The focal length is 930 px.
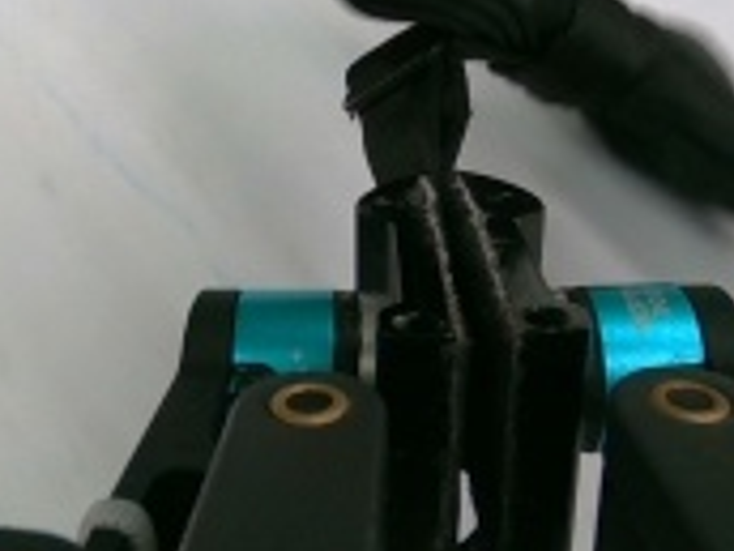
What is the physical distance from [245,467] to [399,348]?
0.02 m

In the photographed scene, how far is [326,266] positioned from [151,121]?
4.3 cm

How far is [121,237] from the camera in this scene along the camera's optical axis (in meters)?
0.16

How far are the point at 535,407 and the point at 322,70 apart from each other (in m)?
0.10

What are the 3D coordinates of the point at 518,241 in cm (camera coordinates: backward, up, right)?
(-9.7, 0.4, 1.6)

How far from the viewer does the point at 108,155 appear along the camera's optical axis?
16.4cm

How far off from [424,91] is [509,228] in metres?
0.03

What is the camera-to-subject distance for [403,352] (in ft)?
0.27

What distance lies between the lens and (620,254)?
157 mm

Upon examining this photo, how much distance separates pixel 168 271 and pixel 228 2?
0.06m

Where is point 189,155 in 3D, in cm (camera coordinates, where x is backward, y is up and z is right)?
(-16.4, 2.1, -3.2)

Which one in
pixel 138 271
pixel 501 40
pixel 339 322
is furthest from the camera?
pixel 138 271

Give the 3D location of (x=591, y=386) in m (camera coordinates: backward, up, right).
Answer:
(-0.084, -0.010, 0.020)

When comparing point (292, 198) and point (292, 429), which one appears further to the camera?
point (292, 198)

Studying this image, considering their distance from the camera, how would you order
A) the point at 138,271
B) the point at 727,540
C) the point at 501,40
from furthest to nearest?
1. the point at 138,271
2. the point at 501,40
3. the point at 727,540

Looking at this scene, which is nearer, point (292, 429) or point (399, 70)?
point (292, 429)

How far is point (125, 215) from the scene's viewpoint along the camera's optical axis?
0.525ft

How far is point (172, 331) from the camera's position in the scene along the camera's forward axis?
0.15 metres

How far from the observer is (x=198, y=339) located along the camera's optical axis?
0.287ft

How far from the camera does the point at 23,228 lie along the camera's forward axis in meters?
0.16

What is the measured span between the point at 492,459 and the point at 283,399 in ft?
0.08

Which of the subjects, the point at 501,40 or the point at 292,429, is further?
the point at 501,40

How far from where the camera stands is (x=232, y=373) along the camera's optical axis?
86mm
